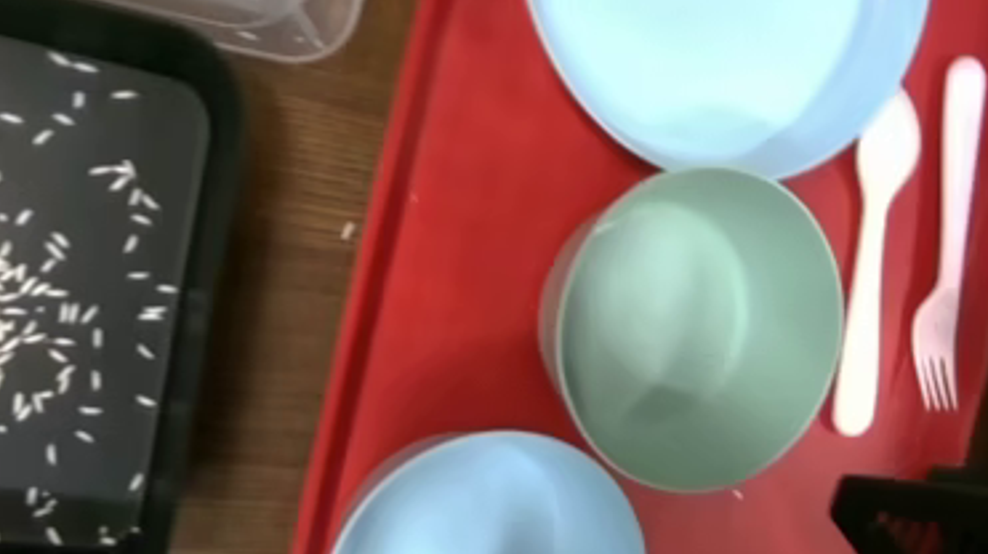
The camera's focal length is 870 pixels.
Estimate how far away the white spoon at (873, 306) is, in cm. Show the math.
Actual span ≈ 14.8 cm
Edges: (862, 431), (894, 97)
Span in pixels = sqrt((894 - 862)^2 + (431 - 97)^2) = 336 px
Distance = focal length * actual span / span in pixels = 870 * 14.8 / 336 = 38.3 cm
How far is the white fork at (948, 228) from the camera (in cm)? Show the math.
Actual span ≈ 15.9 cm
Edges: (931, 409), (964, 59)
Span in pixels = sqrt((964 - 931)^2 + (409 - 59)^2) = 352 px
Distance = focal length * actual span / span in pixels = 870 * 15.9 / 352 = 39.3 cm
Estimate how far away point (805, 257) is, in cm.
33.2
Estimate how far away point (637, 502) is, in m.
0.365
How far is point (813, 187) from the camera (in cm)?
37.3
